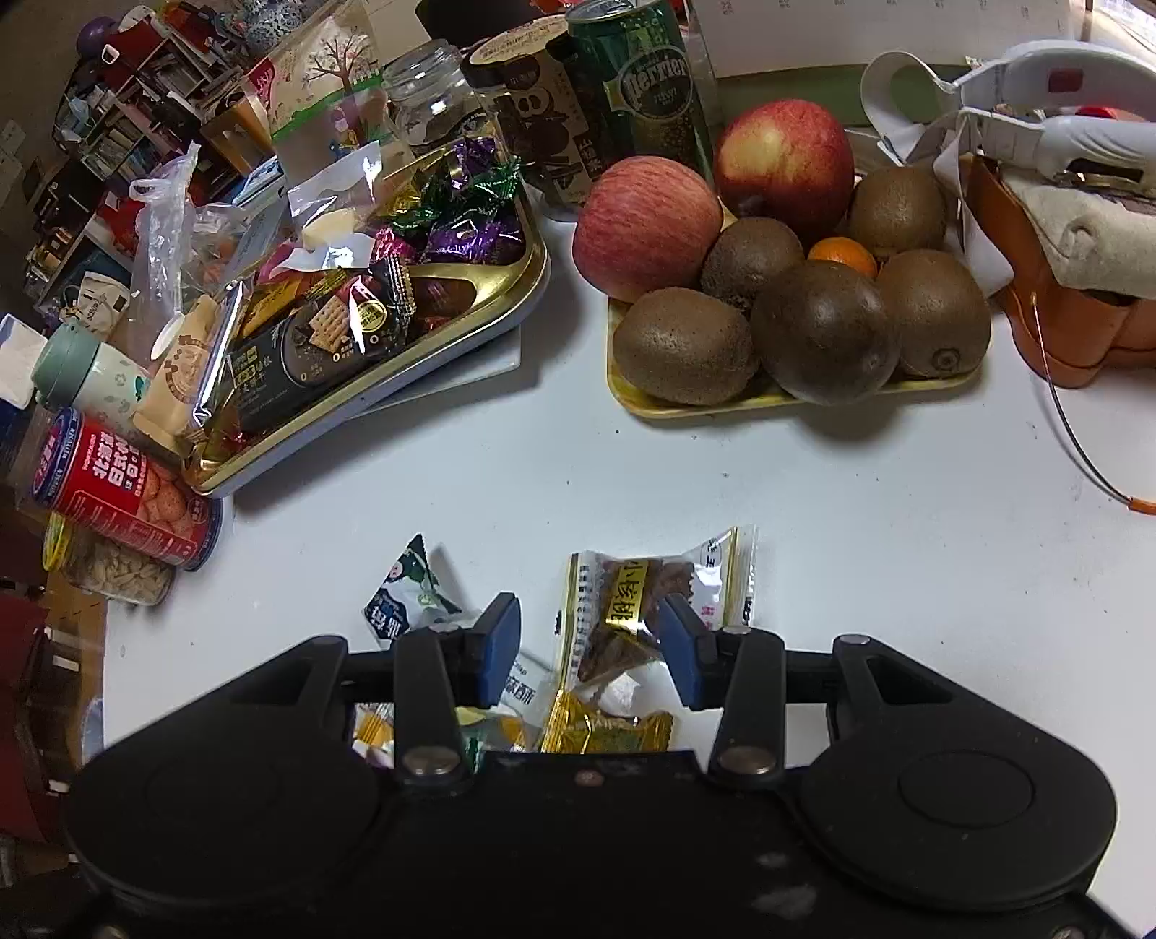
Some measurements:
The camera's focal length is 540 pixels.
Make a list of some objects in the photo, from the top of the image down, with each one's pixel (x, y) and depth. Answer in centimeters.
green Perrier can: [633, 52], 20.8 cm
purple wrapped candy: [471, 157], 30.3 cm
red apple: [790, 162], 21.0 cm
brown kiwi fruit: [894, 210], 21.2 cm
red apple: [649, 223], 22.2 cm
purple wrapped candy: [464, 240], 27.0 cm
small orange fruit: [846, 251], 21.4 cm
brown kiwi fruit: [751, 252], 22.2 cm
gold snack tray: [504, 295], 25.8 cm
brown kiwi fruit: [941, 315], 18.1 cm
brown kiwi fruit: [824, 331], 17.8 cm
brown kiwi fruit: [680, 345], 21.4 cm
black biscuit packet: [289, 365], 26.8 cm
yellow fruit tray: [761, 393], 23.3 cm
clear snack packet: [610, 602], 20.1 cm
gold wrapped candy: [574, 726], 19.7 cm

